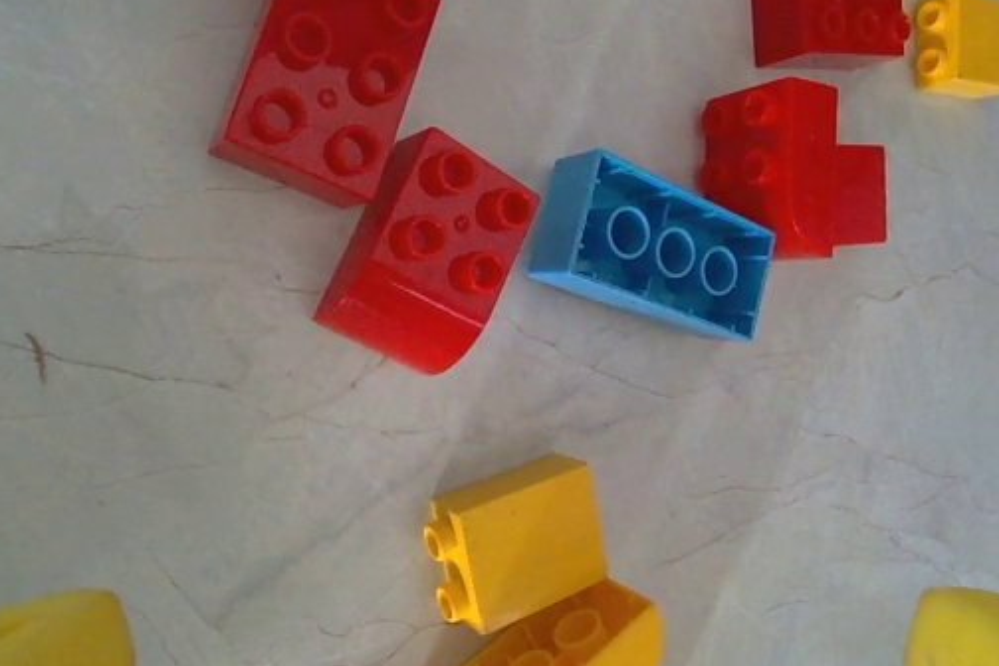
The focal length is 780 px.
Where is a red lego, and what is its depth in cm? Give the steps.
Position in the image: (425, 268)
Edges: (382, 354), (478, 158)
Apparent size = √((478 − 382)² + (354 − 158)²) = 218 px
True size ≈ 4.8 cm
Distance = focal length × true size ÷ apparent size = 780 × 4.8 ÷ 218 = 17.2 cm
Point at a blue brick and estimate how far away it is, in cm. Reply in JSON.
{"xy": [631, 242], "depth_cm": 19.5}
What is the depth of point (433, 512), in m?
0.19
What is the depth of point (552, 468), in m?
0.20
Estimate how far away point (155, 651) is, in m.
0.16
